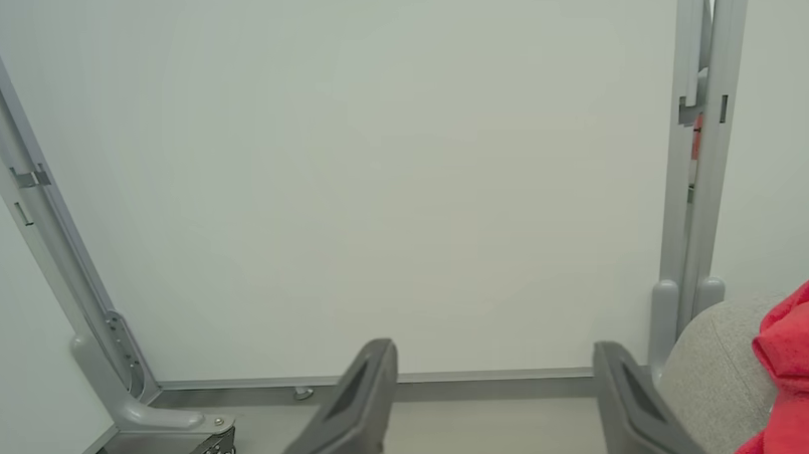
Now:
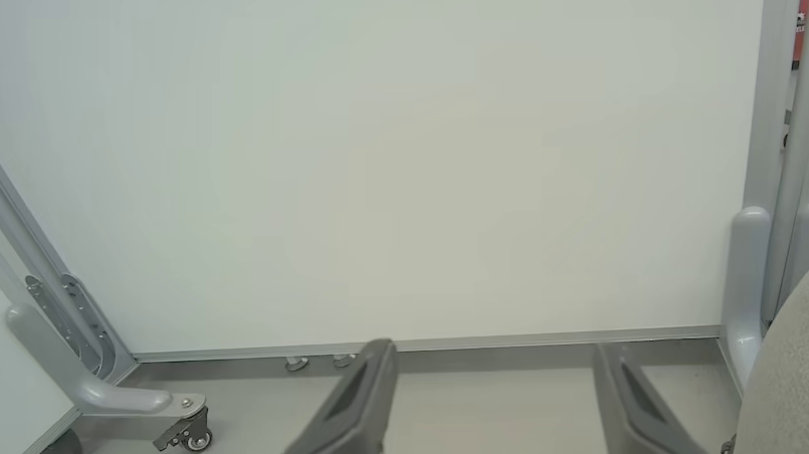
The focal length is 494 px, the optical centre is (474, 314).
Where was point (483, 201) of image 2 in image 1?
[474, 267]
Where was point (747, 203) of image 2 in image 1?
[662, 276]
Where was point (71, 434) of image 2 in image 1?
[104, 451]
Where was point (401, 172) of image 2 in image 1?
[413, 243]
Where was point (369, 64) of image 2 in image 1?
[396, 167]
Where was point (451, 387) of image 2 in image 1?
[439, 412]
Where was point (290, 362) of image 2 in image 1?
[298, 391]
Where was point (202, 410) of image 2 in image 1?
[231, 428]
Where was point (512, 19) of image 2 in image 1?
[501, 146]
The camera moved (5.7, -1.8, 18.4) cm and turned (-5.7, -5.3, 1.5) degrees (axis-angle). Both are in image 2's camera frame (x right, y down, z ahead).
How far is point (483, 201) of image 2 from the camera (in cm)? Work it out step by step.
Same point in image 1: (474, 267)
Lens distortion: small
Corrected for the turn = (474, 267) rotated by (5.7, 5.3, -1.5) degrees = (518, 216)
Shift in x = 518 - 483 = 35 px
Pixels from centre = 518 - 474 = 44 px
Depth = (focal length * move right - pixels from centre * move ahead) / shift = (494 * 5.7 - 44 * 18.4) / 35 = (2815.8 - 809.6) / 35 = 2006.2 / 35 = 57.3 cm
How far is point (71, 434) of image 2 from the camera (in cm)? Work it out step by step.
Same point in image 1: (104, 451)
Lens distortion: too large to triangulate
Depth by eye ≈ 75.2 cm
